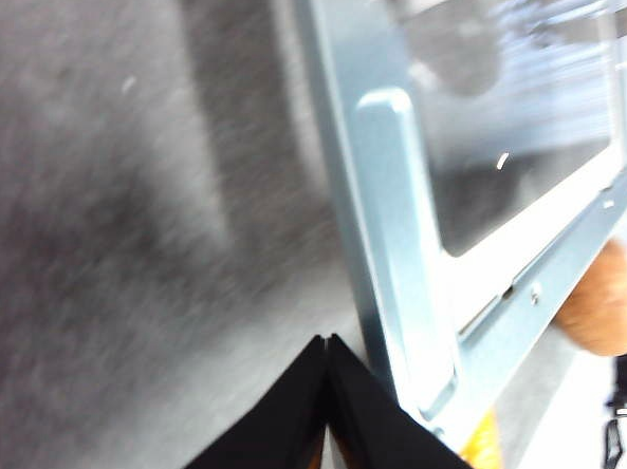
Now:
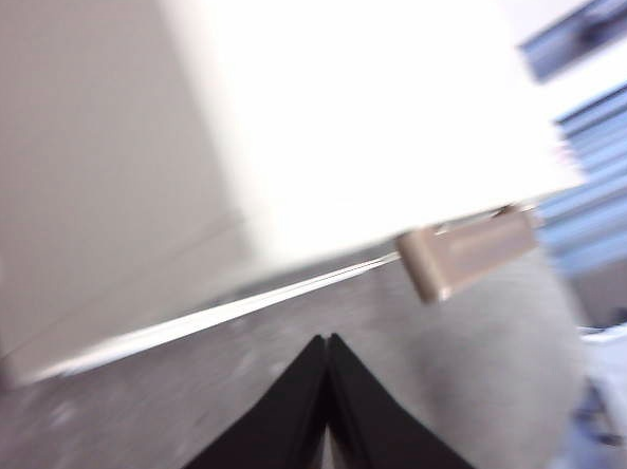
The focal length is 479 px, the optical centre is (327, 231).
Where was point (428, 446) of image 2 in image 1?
on the gripper
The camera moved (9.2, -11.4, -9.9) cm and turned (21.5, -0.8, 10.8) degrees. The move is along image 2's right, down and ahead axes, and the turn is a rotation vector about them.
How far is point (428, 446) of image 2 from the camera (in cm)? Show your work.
Same point in image 1: it moves with the camera, so can't triangulate
Depth by eye ≈ 7.1 cm
